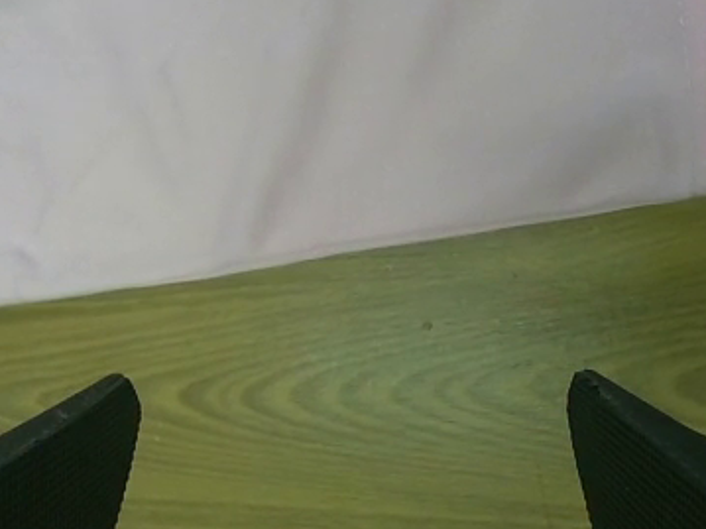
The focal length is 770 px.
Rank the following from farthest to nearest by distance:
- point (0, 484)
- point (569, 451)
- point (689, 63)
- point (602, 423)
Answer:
point (569, 451) → point (689, 63) → point (602, 423) → point (0, 484)

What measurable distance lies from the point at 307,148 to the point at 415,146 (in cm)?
3.7

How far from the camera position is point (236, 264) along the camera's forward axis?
0.884ft

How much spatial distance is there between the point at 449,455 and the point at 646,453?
14.7 centimetres

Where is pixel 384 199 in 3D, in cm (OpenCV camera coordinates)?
(1.0, -2.0, 23.8)

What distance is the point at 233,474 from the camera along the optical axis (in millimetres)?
292

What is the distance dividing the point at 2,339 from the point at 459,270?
0.215 m

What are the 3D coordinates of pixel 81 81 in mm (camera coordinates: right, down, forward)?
(-98, -66, 283)

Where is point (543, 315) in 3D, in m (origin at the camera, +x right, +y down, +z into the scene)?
(0.056, 0.015, 0.222)

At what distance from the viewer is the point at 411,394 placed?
0.815 ft

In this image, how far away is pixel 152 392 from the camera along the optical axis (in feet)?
0.992

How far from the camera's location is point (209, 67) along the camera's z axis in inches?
10.15

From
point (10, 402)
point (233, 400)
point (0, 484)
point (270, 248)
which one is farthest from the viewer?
point (10, 402)

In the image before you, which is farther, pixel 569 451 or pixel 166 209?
pixel 166 209

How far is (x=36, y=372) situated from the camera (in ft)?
1.092

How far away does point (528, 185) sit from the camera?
21.6cm

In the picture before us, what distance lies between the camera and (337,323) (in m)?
0.256

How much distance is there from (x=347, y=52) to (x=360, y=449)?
0.426 ft

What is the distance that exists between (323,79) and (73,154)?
0.362 ft

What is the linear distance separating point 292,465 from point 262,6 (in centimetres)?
15.6

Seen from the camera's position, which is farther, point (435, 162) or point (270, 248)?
point (270, 248)

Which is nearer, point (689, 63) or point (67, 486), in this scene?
point (67, 486)

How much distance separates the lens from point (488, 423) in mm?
238
